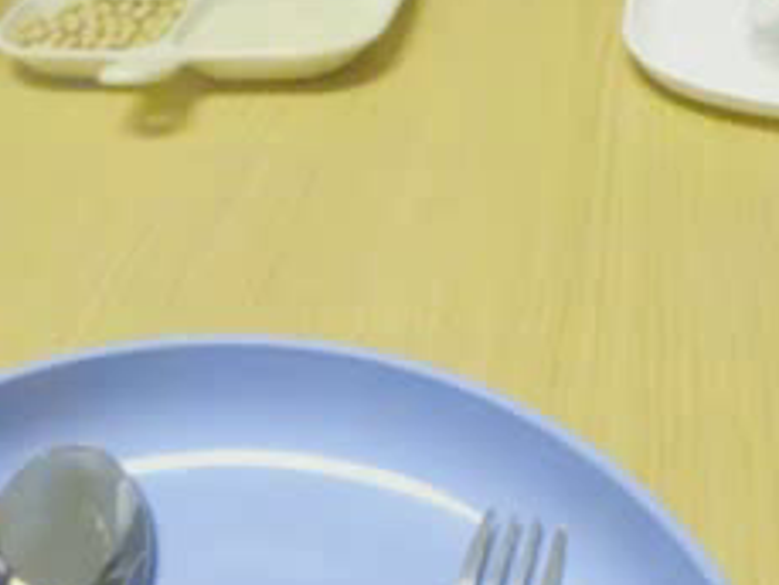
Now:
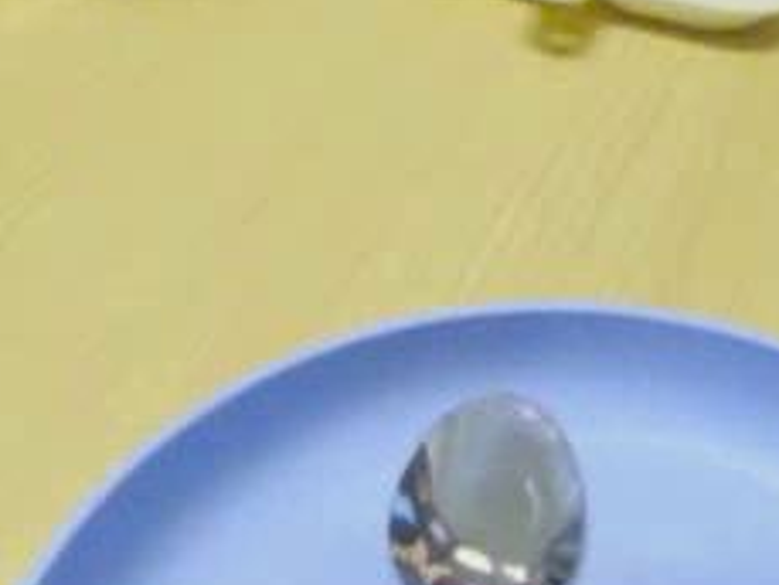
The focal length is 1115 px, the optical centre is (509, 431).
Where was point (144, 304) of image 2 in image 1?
out of view
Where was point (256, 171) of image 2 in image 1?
out of view
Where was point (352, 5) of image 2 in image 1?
out of view
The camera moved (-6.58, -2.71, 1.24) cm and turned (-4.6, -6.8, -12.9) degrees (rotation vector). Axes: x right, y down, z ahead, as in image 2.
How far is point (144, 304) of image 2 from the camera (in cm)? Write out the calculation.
Match in image 1: out of view, so can't triangulate
Estimated depth ≈ 26.7 cm
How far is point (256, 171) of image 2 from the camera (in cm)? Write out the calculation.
Match in image 1: out of view, so can't triangulate
Estimated depth ≈ 30.2 cm
